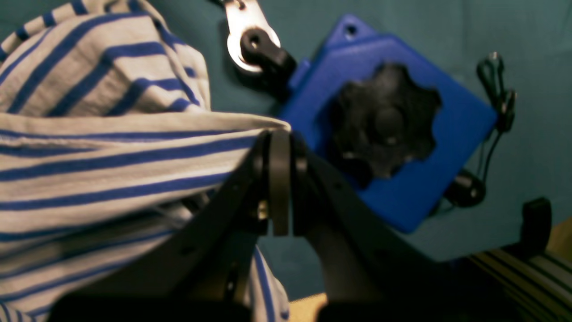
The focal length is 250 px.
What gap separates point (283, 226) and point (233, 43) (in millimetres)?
118

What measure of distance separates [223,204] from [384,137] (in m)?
0.098

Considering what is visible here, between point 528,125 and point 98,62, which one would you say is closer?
point 98,62

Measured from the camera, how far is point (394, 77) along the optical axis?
129 millimetres

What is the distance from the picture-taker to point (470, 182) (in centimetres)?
17.1

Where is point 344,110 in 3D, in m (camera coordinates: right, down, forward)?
(0.031, -0.027, 0.131)

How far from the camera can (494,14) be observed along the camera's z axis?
0.622 feet

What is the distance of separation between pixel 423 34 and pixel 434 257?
19.5cm

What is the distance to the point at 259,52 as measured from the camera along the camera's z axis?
0.146 m

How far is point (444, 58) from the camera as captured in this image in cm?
19.0

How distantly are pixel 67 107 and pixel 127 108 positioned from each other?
29mm

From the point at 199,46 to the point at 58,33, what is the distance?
73 millimetres

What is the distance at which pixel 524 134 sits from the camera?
0.215 meters

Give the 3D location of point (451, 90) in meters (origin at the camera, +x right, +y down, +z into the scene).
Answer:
(0.103, -0.044, 0.153)

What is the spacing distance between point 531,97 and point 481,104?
0.335 ft

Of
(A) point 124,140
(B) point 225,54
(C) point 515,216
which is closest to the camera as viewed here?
(A) point 124,140

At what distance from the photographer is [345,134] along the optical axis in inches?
5.26

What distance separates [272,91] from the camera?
177 mm

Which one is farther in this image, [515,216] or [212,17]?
[515,216]

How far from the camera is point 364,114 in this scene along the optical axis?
13.2 centimetres

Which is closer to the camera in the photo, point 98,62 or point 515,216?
point 98,62

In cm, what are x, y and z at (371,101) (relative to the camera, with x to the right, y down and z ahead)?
(4.5, -3.2, 13.1)

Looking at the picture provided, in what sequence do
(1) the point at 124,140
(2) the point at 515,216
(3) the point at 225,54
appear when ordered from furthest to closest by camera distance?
1. (2) the point at 515,216
2. (3) the point at 225,54
3. (1) the point at 124,140
